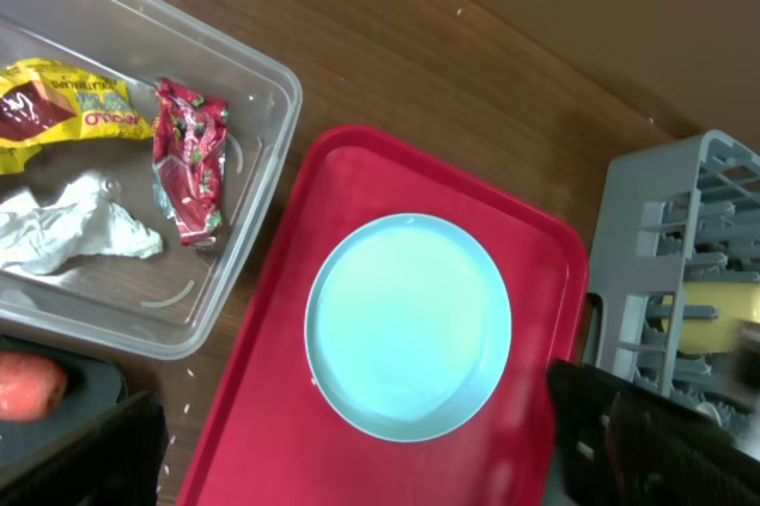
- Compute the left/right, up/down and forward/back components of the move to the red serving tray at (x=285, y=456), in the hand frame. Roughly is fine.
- left by 0.08 meters, down by 0.22 meters, forward by 0.17 meters
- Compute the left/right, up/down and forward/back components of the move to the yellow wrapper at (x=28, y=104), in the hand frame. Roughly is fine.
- left by 0.21 meters, up by 0.03 meters, forward by 0.21 meters
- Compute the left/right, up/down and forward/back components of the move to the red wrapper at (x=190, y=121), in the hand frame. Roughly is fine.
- left by 0.14 meters, up by 0.01 meters, forward by 0.27 meters
